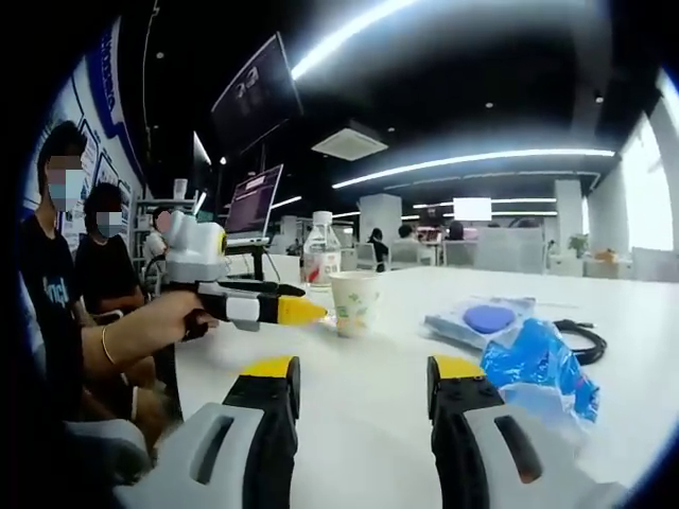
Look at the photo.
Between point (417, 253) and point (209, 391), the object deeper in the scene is point (417, 253).
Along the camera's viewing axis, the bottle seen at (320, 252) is 1.1 ft out.
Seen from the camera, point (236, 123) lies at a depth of 2.2 ft.
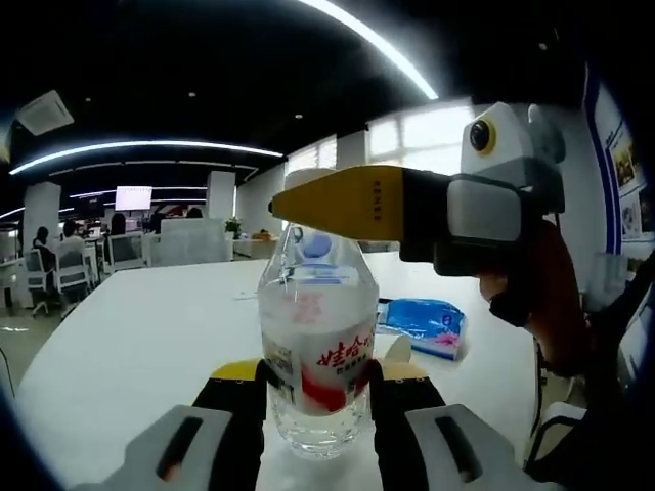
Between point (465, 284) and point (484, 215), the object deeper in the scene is point (465, 284).
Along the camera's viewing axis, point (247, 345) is 0.9 ft out.
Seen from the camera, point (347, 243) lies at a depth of 0.3 ft.
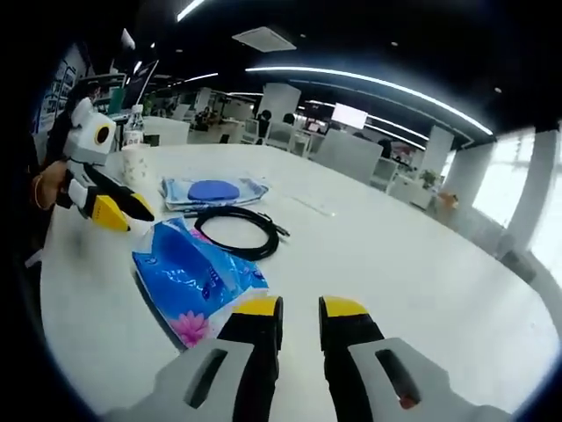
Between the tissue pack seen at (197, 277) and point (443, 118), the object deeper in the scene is point (443, 118).
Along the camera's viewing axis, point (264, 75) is 14.1 ft out.
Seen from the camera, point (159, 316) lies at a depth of 0.4 ft.
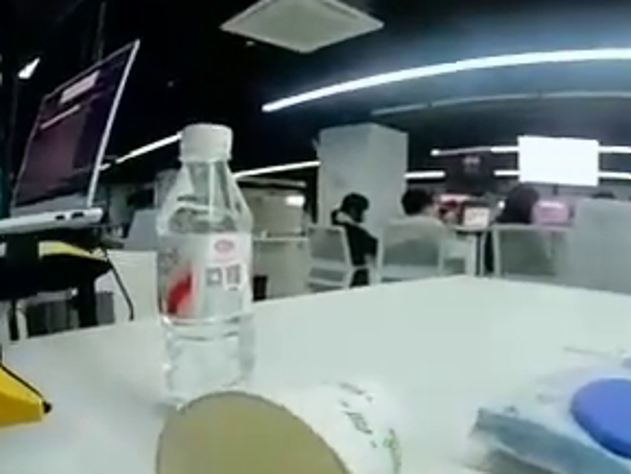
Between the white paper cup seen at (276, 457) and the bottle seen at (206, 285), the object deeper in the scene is the bottle.
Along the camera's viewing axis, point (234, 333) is 0.9 ft out.
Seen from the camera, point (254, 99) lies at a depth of 16.8 ft.
